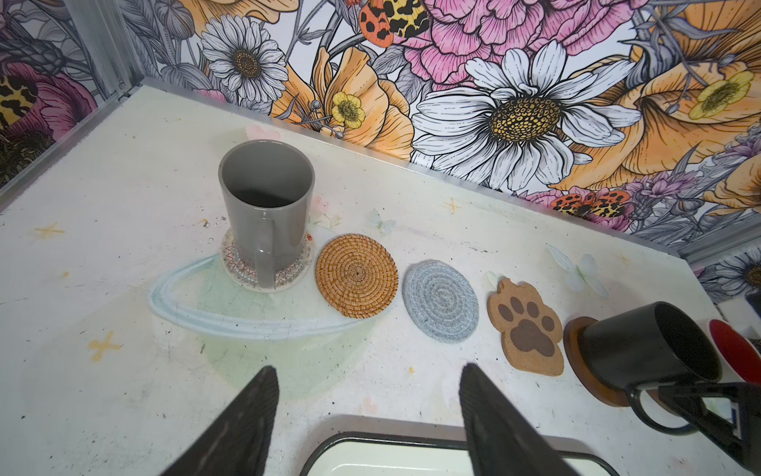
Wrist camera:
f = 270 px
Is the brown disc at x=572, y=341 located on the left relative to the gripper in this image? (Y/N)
N
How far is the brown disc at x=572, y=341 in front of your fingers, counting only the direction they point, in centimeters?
About 20.7cm, forward only.
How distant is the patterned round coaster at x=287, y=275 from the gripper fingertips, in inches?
I'd put it at 9.4in.
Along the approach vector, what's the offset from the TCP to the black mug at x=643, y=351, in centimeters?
Close to 15.0cm.
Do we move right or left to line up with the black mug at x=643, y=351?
For the black mug at x=643, y=351, it's right.
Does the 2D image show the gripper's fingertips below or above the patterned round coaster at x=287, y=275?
The gripper's fingertips appear below the patterned round coaster at x=287, y=275 in the 2D image.
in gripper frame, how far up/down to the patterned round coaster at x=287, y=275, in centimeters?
It's 9.8cm down in the gripper's frame.
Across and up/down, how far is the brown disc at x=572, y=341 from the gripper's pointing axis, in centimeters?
It's 28.9cm right and 21.4cm down in the gripper's frame.
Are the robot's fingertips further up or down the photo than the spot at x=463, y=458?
The robot's fingertips are further up in the photo.
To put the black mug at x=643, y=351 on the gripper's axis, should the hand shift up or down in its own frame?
To aim directly at the black mug at x=643, y=351, the end effector must shift, in its own frame, down.
